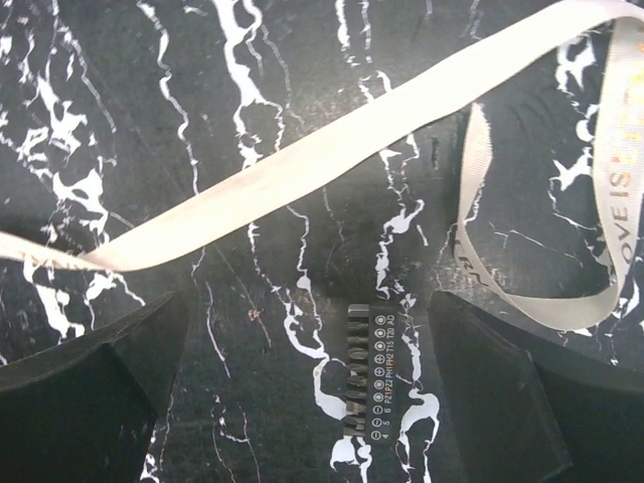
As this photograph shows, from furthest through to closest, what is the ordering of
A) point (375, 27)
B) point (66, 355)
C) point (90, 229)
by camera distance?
point (90, 229) > point (375, 27) > point (66, 355)

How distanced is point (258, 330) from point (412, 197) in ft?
0.34

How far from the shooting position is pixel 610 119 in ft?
0.65

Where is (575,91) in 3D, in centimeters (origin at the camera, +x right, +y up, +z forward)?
(11.4, 6.8, 19.9)

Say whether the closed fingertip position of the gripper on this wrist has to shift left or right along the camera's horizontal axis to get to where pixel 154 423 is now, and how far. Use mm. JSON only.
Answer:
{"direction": "left", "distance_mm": 35}

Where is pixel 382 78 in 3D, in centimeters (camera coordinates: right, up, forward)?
(2.8, 7.6, 20.5)

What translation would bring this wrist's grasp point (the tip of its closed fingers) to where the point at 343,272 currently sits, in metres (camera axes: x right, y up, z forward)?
(0.021, 0.004, 0.072)

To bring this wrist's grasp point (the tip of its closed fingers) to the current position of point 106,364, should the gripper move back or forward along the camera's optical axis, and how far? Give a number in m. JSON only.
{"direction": "back", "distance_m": 0.059}

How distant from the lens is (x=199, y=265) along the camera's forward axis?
22.7 centimetres

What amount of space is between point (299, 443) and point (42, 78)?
9.23 inches

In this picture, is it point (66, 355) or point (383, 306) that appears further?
point (383, 306)

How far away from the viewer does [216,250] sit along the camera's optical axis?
0.738 ft

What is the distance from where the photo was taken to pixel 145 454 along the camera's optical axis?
0.357ft

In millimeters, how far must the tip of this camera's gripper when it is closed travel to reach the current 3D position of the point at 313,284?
75

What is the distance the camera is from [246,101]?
0.21 metres

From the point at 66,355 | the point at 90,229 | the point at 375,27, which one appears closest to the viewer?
the point at 66,355

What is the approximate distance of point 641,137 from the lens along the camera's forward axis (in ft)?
0.64

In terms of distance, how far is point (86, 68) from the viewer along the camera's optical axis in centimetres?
21.6

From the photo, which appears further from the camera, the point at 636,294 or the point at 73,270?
the point at 73,270

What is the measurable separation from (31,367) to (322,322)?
15.6 centimetres

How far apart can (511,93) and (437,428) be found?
171mm

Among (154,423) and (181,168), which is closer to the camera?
(154,423)

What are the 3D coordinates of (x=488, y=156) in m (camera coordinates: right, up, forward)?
(0.077, 0.040, 0.204)

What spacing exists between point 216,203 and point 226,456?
0.14m

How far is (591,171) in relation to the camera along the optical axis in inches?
8.02

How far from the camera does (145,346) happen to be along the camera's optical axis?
11.0 centimetres

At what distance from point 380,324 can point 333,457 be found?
8.5 cm
